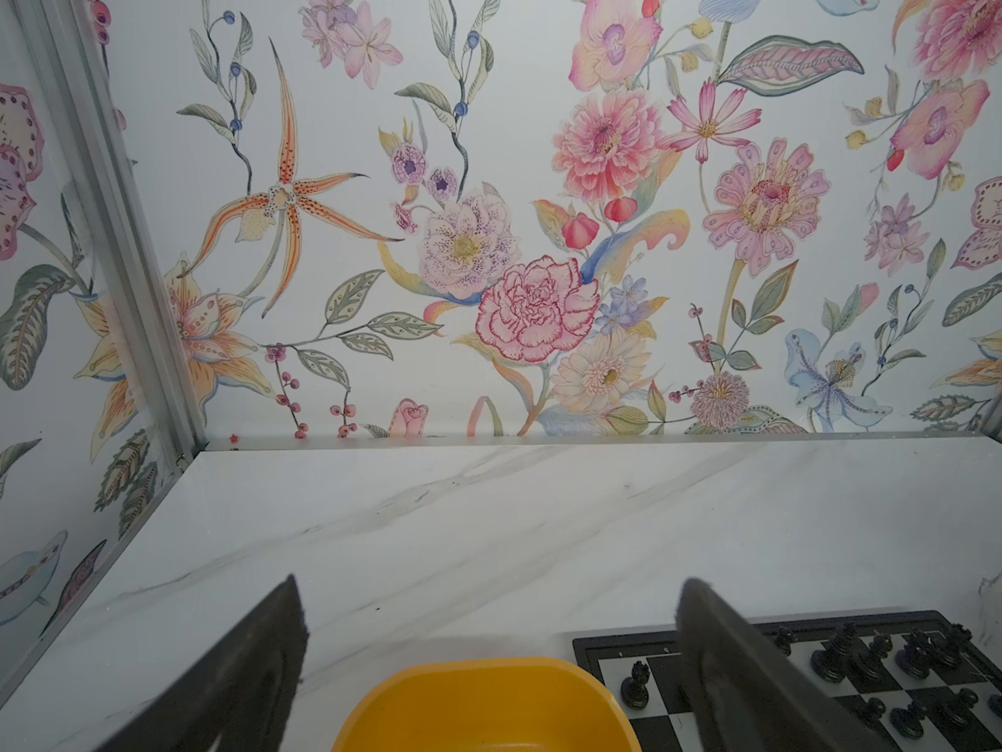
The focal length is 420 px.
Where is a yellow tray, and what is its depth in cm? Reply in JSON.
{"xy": [483, 678], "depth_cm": 25.5}
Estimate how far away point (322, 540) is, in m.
0.406
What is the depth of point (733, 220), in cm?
52.1
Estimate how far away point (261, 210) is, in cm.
45.6
